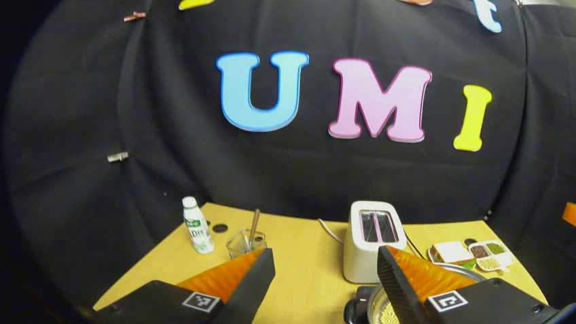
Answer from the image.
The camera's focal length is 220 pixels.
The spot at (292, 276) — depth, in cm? 51
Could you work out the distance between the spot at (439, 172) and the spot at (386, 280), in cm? 81
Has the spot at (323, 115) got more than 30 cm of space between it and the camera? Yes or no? yes
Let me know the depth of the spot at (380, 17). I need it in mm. 550
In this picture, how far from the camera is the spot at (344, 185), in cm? 80
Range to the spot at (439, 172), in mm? 710
